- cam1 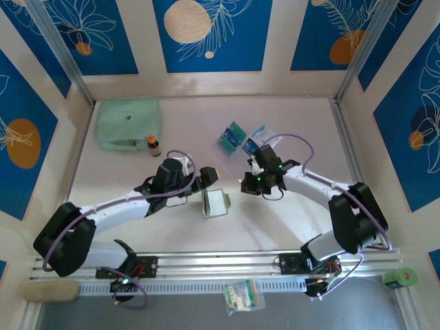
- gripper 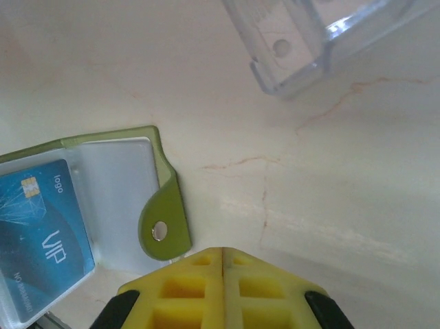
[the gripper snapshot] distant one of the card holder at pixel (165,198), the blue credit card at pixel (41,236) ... the blue credit card
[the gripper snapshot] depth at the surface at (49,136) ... 22 cm
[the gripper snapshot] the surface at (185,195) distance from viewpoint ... 16 cm
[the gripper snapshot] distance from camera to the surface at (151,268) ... 19 cm
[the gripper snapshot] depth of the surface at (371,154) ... 11 cm
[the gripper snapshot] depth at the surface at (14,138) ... 25 cm
